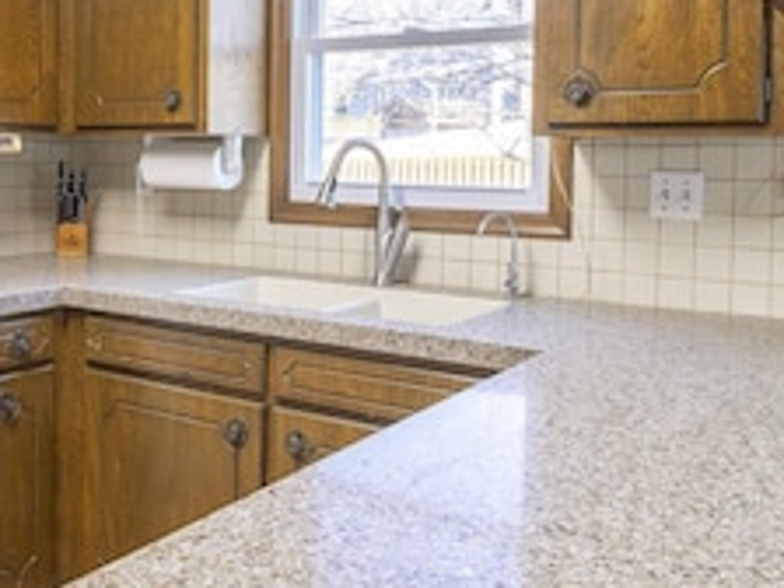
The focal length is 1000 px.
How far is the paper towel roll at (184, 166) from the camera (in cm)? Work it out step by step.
Edge pixels: (137, 163), (245, 163)
Real size ≈ 31.5 cm
Size in pixels = 245 − 137 = 108 px
Depth = focal length × real size / size in pixels = 1000 × 31.5 / 108 = 291.7 cm
